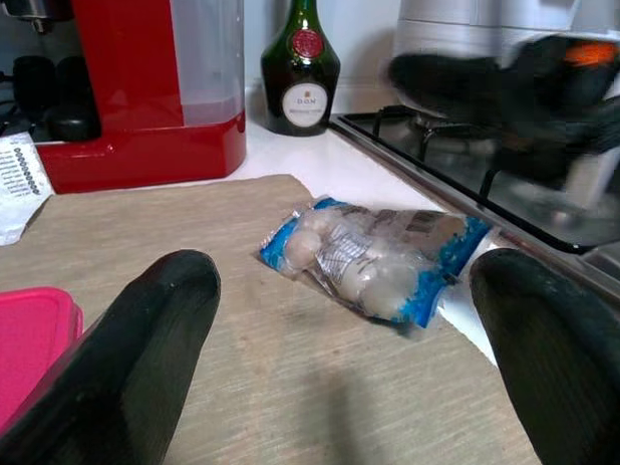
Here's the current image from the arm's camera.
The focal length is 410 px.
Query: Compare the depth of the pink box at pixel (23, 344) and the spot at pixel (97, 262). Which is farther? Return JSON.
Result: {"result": "spot at pixel (97, 262)"}
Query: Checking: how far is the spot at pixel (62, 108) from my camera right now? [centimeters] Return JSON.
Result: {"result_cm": 35.7}
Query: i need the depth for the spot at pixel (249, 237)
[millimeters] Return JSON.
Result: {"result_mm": 297}
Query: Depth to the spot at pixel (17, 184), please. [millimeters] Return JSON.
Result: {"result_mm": 313}
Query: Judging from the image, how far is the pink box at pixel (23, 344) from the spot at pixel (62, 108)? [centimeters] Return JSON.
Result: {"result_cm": 25.5}
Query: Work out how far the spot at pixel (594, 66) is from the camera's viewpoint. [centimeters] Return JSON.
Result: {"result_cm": 16.2}
